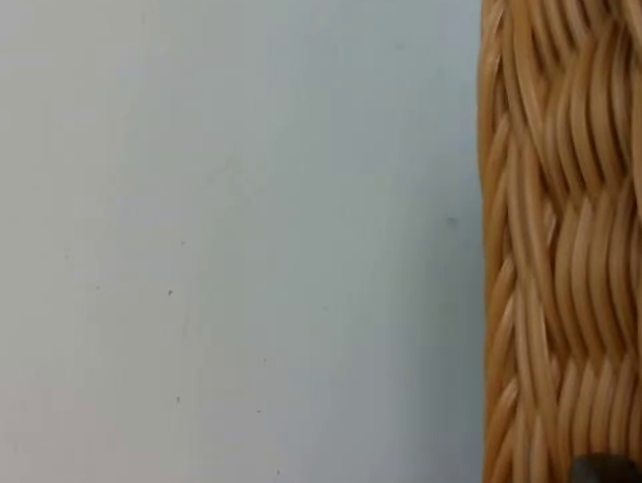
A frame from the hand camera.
- Pixel (x=389, y=234) and pixel (x=638, y=16): which is further from the camera?
a. pixel (x=638, y=16)
b. pixel (x=389, y=234)
- b. pixel (x=389, y=234)
- depth from camera for pixel (x=477, y=322)
a. 0.168 m
b. 0.086 m
c. 0.328 m
d. 0.044 m
- c. 0.328 m
- So how far is pixel (x=389, y=234) from pixel (x=398, y=128)?
a. 0.041 m
b. 0.021 m
- a. 0.041 m
- From this vantage point, how far off is pixel (x=113, y=73)?
a. 0.402 m
b. 0.242 m
- b. 0.242 m
- Of pixel (x=398, y=128) and pixel (x=627, y=180), which lies nearer to the camera?
a. pixel (x=398, y=128)
b. pixel (x=627, y=180)
- b. pixel (x=627, y=180)
- Give me the range from the camera to pixel (x=280, y=368).
a. 0.265 m
b. 0.437 m
- a. 0.265 m
- how far pixel (x=477, y=322) from pixel (x=627, y=180)
a. 0.208 m
b. 0.347 m
- a. 0.208 m
